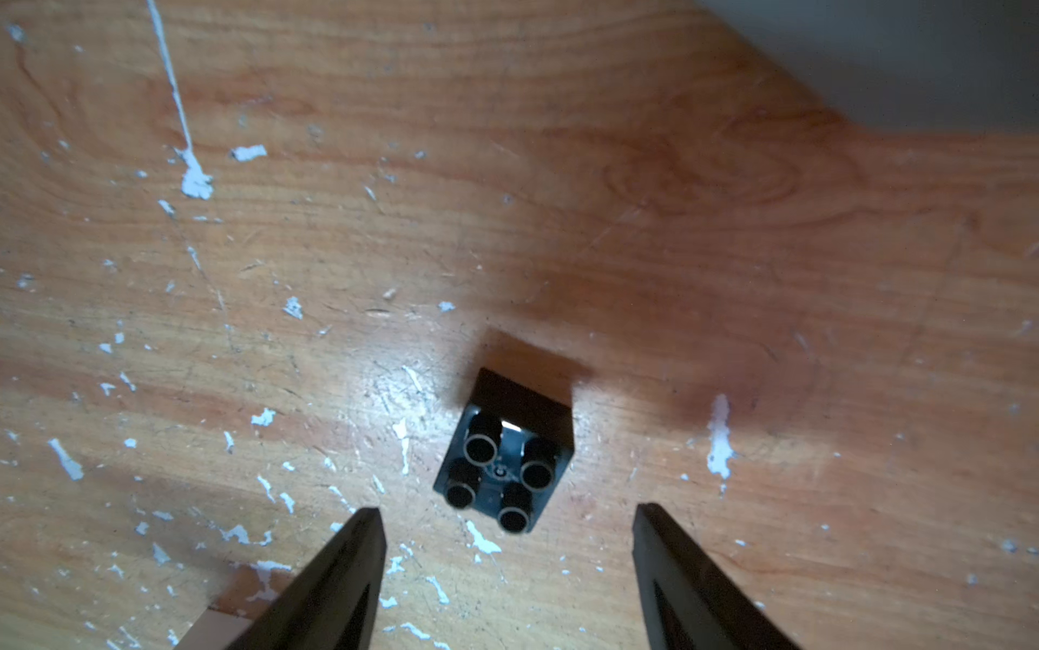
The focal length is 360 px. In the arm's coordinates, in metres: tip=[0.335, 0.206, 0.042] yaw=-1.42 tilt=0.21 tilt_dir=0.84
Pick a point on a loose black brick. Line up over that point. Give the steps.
Loose black brick: pixel (505, 466)
Going straight down, the gripper lands at: (514, 501)
Gap right in the picture ≈ -0.003 m
Gap up in the picture ≈ 0.009 m
Picture right, in the arm's axes = (cos(yaw), sin(yaw)) = (cos(-1.42), sin(-1.42)) = (0.150, -0.989)
Picture up, in the arm's axes = (-sin(yaw), cos(yaw)) = (0.989, 0.150)
Move = gap right × picture right + gap up × picture up = -0.003 × (0.150, -0.989) + 0.009 × (0.989, 0.150) = (0.008, 0.004) m
New position = tip + move = (0.335, 0.206) + (0.008, 0.004) = (0.343, 0.210) m
Length of the move = √(0.008² + 0.004²) = 0.009 m
Lined up to begin with (within 0.02 m)? 0.009 < 0.02, so yes
